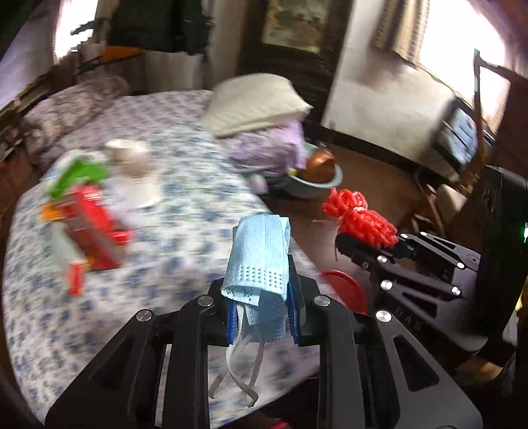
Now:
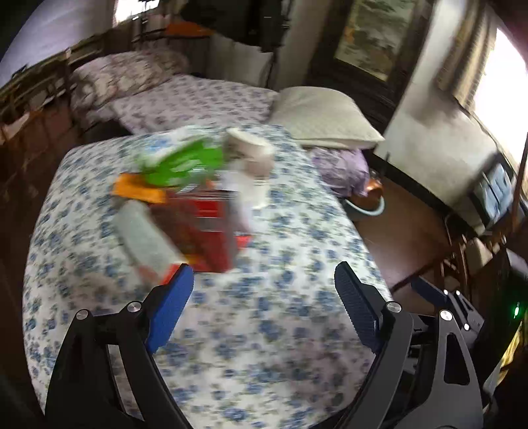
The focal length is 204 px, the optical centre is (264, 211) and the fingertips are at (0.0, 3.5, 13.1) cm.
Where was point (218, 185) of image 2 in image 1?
[98, 193]
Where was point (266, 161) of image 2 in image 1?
[138, 160]
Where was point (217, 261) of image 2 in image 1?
[105, 256]
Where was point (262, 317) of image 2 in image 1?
[152, 304]
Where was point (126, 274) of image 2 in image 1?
[61, 282]
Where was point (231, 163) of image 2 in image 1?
[113, 171]
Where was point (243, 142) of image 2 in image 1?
[115, 149]
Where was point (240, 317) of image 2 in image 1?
[134, 306]
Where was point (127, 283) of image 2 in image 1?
[61, 290]
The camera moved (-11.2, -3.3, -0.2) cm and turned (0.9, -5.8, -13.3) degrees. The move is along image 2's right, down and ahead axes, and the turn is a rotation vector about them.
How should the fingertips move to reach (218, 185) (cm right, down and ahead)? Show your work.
Match in image 1: (98, 193)
Lens distortion: too large to triangulate
Estimated depth ≈ 20.7 cm
Right of the camera = (x - centre x) · depth / focal length = (218 - 264) · 20.7 / 204 = -4.7 cm
Down from the camera = (y - centre y) · depth / focal length = (185 - 211) · 20.7 / 204 = -2.6 cm
Offset = (right, down, depth) - fingertips = (-4.7, -2.6, 20.7) - (0.0, 3.5, 13.1) = (-4.7, -6.1, 7.6) cm
Between the fingers? no
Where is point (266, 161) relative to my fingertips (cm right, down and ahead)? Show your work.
Match in image 1: (138, 160)
Lens distortion: too large to triangulate
Estimated depth ≈ 22.0 cm
Right of the camera = (x - centre x) · depth / focal length = (266 - 264) · 22.0 / 204 = 0.2 cm
Down from the camera = (y - centre y) · depth / focal length = (161 - 211) · 22.0 / 204 = -5.4 cm
Offset = (right, down, depth) - fingertips = (0.2, -5.4, 22.0) - (0.0, 3.5, 13.1) = (0.2, -8.9, 8.9) cm
Between the fingers? no
